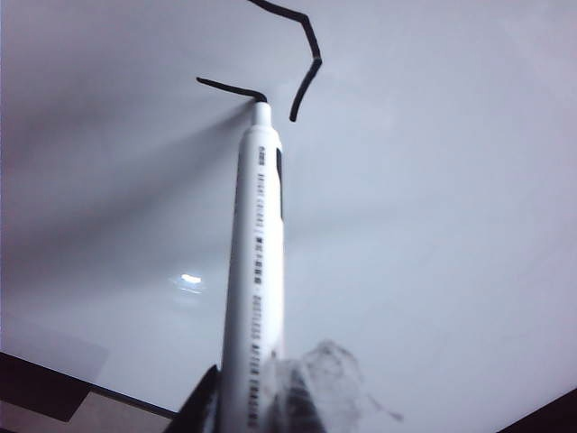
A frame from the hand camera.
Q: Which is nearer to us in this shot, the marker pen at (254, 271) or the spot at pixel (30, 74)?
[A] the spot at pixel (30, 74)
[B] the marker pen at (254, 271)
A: [B] the marker pen at (254, 271)
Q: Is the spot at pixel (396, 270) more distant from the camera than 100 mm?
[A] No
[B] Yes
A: [B] Yes
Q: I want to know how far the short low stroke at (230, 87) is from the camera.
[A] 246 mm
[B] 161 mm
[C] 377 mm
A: [B] 161 mm
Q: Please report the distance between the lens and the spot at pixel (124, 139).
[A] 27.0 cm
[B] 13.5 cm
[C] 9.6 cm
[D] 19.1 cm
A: [D] 19.1 cm
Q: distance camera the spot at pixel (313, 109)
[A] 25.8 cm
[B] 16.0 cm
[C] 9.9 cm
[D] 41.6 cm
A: [B] 16.0 cm
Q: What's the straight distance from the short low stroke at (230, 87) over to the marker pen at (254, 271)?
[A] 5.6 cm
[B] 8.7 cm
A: [B] 8.7 cm
